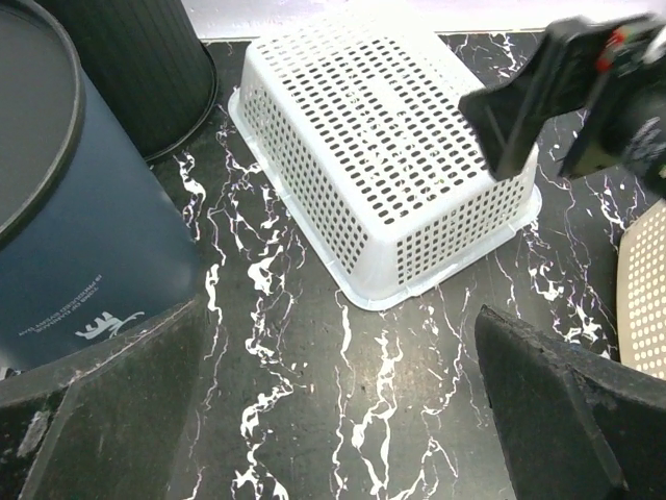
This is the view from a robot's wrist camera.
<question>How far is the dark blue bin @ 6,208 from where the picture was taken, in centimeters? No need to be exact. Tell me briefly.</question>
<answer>The camera sees the dark blue bin @ 6,208 at a depth of 24 cm.</answer>
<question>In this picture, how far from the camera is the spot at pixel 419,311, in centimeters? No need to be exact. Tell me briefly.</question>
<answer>Relative to the camera, the spot at pixel 419,311 sits at a depth of 48 cm.</answer>
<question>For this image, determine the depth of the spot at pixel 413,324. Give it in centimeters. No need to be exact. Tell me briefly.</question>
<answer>The range from the camera to the spot at pixel 413,324 is 47 cm.</answer>
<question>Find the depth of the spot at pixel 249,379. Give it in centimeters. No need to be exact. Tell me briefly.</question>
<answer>The range from the camera to the spot at pixel 249,379 is 45 cm.</answer>
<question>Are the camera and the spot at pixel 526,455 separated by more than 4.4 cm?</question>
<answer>yes</answer>
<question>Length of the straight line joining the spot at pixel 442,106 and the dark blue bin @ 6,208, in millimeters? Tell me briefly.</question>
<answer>The spot at pixel 442,106 and the dark blue bin @ 6,208 are 375 mm apart.</answer>
